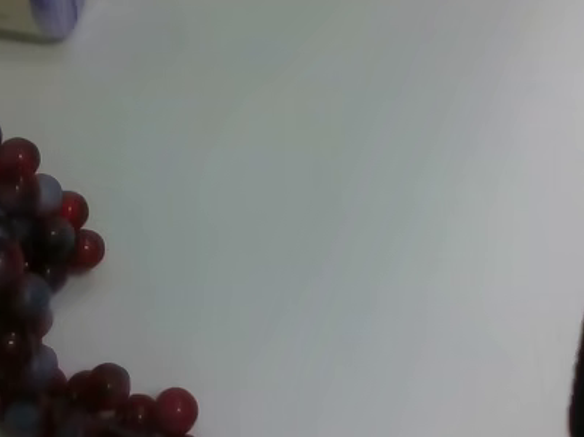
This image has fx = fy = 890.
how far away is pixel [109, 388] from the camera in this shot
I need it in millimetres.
approximately 353 millimetres

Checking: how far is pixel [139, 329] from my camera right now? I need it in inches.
approximately 15 inches

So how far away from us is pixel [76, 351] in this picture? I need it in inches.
approximately 15 inches

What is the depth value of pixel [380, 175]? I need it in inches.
approximately 17 inches

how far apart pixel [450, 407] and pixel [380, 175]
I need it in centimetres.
approximately 12 centimetres

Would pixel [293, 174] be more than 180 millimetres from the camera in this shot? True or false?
true

